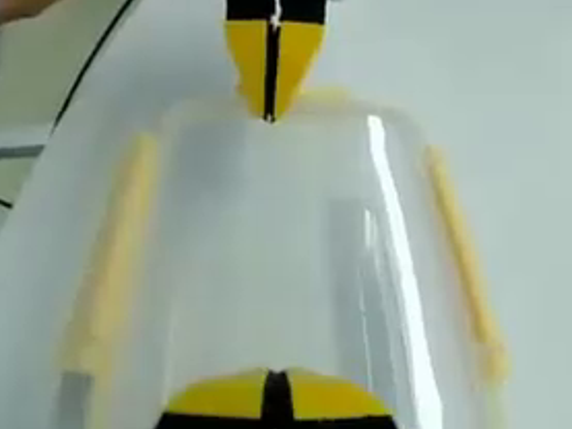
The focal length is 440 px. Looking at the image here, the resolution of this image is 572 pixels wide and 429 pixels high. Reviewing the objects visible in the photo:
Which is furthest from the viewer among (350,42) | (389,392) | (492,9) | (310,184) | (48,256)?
(492,9)

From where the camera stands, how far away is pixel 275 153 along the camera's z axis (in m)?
0.33

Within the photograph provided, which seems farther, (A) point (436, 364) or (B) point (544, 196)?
(B) point (544, 196)

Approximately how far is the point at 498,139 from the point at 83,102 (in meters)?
0.38

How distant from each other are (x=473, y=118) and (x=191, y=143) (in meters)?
0.26

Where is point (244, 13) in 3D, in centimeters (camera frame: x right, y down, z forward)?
(-1.9, -9.4, 18.8)

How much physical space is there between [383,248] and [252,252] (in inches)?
3.22

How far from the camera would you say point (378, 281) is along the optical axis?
256 mm

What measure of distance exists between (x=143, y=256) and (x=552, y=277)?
0.894 ft

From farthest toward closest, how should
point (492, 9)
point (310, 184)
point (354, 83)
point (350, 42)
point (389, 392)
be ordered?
point (492, 9)
point (350, 42)
point (354, 83)
point (310, 184)
point (389, 392)

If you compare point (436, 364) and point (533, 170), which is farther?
point (533, 170)

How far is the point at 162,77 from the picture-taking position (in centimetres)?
38.9

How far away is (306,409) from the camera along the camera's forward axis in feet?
0.30

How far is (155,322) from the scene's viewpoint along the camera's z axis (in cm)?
22.9

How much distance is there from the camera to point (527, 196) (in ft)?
1.01

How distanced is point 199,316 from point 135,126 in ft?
0.60

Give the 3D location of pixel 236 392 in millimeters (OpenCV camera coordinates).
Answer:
(-12, 43, 97)

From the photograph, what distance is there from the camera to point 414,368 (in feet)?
0.72

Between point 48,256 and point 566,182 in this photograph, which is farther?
point 566,182

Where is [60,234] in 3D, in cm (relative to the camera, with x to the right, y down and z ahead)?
(-15.0, 1.5, 26.3)

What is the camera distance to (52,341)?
0.21m

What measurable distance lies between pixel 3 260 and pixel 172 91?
0.693ft

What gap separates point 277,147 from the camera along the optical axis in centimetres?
32.9
